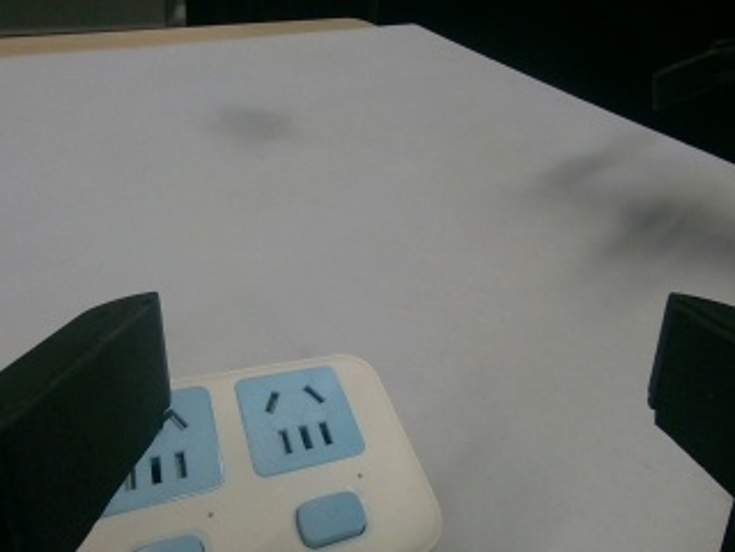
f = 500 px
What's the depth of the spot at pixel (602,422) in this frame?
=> Close to 8.6 inches.
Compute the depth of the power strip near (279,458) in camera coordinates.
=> The camera is 5.7 inches from the power strip near (279,458).
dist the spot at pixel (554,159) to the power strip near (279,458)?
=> Straight line: 14.2 inches.
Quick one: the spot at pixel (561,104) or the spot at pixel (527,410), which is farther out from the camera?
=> The spot at pixel (561,104) is deeper.
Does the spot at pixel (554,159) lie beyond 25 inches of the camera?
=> No.
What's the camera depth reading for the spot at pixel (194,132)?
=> Somewhere near 13.1 inches.
